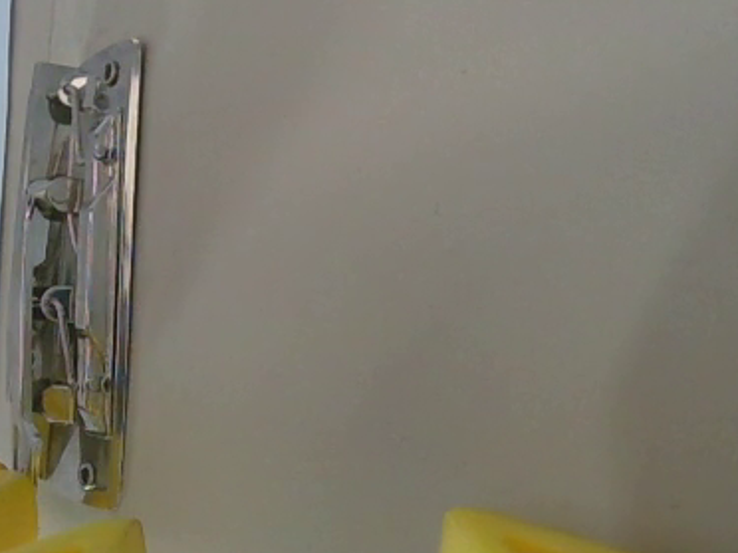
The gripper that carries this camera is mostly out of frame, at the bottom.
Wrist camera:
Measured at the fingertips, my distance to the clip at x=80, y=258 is 0.10 metres.
